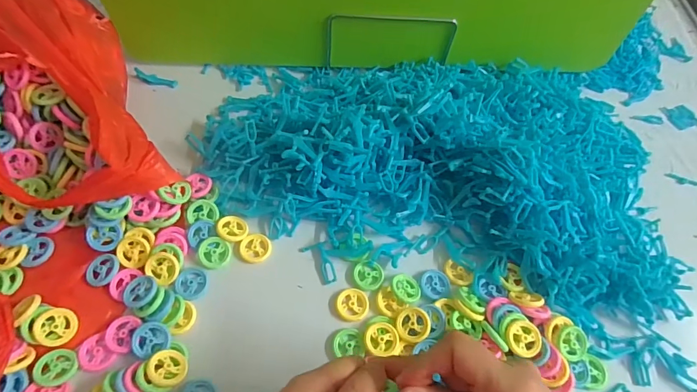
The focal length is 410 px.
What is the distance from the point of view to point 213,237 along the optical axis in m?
0.390

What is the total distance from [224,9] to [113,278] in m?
0.377

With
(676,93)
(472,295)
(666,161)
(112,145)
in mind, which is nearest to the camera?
(112,145)

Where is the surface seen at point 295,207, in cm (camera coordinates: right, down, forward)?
(-5.3, 1.2, 40.3)

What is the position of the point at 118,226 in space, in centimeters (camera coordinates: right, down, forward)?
(-21.0, 2.8, 37.4)

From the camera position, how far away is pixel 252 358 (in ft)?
1.130

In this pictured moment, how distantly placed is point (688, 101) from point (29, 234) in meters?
0.791

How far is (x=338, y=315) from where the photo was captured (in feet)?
1.198

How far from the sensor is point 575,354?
34.9 centimetres

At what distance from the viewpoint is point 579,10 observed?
0.532 m

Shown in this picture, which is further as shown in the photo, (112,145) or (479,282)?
(479,282)

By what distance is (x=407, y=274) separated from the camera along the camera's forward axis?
1.291ft

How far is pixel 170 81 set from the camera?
491mm

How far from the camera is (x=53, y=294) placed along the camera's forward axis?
1.152ft

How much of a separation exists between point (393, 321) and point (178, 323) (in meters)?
0.184

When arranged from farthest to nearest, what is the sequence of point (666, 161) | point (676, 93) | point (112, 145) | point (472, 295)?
point (676, 93)
point (666, 161)
point (472, 295)
point (112, 145)

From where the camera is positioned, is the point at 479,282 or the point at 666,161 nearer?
the point at 479,282

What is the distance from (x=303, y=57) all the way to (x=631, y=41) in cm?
48.0

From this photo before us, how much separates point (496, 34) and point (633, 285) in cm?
39.9

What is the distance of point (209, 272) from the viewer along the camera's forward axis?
1.231ft

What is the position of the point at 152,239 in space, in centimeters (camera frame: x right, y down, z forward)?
(-18.1, 4.0, 37.8)

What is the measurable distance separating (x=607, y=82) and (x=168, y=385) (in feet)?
2.022

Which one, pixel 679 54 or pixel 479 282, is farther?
pixel 679 54
